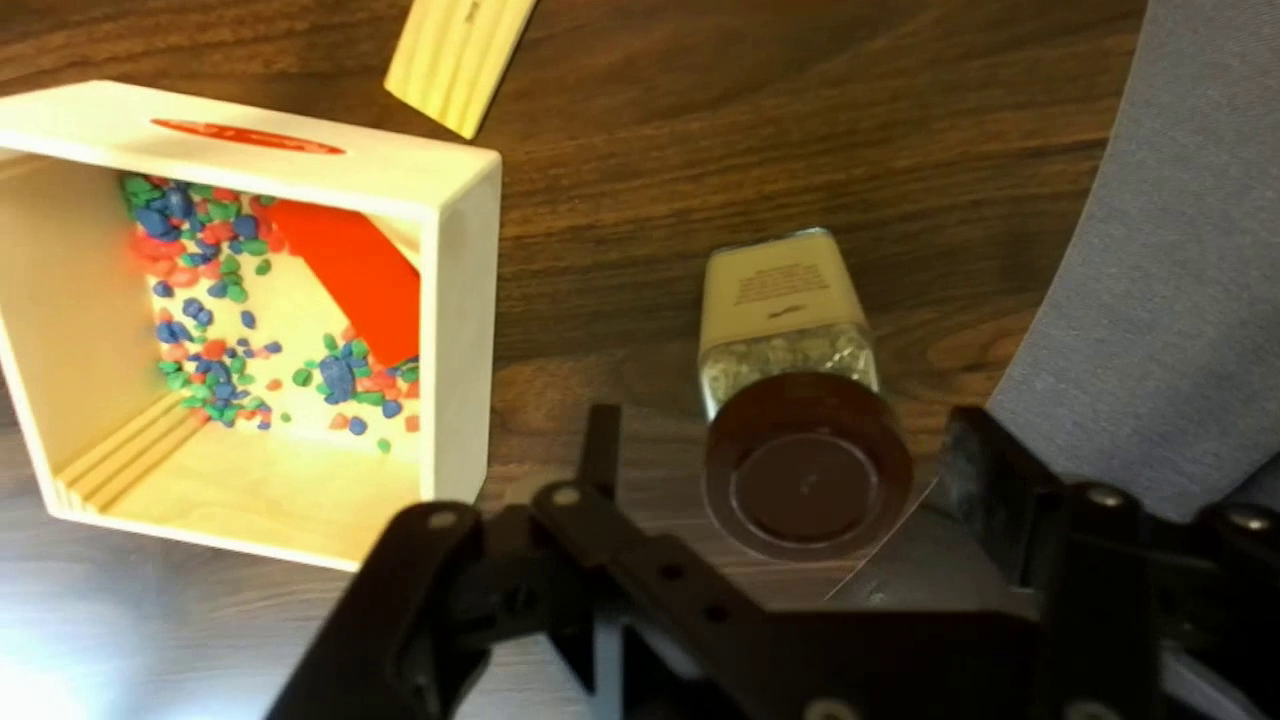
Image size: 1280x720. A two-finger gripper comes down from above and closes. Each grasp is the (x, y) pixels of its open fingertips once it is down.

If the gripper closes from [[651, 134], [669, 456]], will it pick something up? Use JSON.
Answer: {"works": false, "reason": "slips"}

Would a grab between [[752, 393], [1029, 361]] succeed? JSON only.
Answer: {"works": false, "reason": "finger_hits_object"}

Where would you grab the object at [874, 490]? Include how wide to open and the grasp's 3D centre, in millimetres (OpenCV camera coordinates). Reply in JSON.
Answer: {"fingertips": [[663, 434], [939, 396]], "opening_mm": 69, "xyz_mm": [38, 13, 185]}

